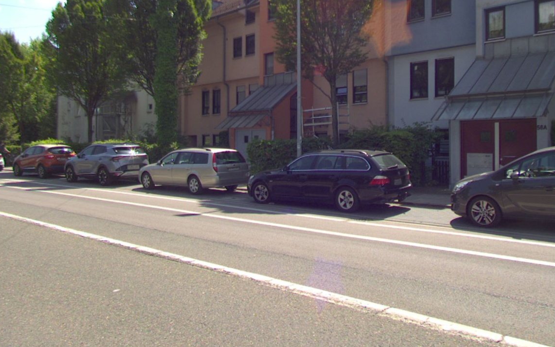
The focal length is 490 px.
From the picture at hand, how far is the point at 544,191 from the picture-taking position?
8.68m

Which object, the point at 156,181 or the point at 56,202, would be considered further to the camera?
the point at 156,181

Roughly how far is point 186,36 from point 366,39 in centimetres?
1035

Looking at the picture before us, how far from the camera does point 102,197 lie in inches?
590

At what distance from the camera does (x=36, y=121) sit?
212ft

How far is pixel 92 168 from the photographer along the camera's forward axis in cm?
1990

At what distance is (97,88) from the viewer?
2997 centimetres

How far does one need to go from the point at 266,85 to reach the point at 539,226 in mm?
16993

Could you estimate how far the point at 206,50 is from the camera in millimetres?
29484

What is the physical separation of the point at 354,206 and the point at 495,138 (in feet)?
18.9

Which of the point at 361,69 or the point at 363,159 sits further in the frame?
the point at 361,69

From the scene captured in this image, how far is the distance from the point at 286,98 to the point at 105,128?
77.5 ft

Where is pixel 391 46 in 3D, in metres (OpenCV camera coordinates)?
(4.79, -5.13, 19.75)

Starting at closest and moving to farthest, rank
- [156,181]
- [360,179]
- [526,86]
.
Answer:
[360,179] < [526,86] < [156,181]

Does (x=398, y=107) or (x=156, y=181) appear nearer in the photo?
(x=156, y=181)

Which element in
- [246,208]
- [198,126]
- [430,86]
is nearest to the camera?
[246,208]

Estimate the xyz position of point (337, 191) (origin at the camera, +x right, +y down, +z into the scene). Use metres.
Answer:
(1.50, 0.42, 12.11)

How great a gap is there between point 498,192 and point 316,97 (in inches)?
584

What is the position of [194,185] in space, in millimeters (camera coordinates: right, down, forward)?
(-2691, 367, 16056)

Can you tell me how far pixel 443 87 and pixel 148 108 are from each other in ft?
75.1

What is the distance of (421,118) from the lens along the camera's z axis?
1918 centimetres

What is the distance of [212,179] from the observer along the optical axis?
15.5m

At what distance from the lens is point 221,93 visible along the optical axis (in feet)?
95.2
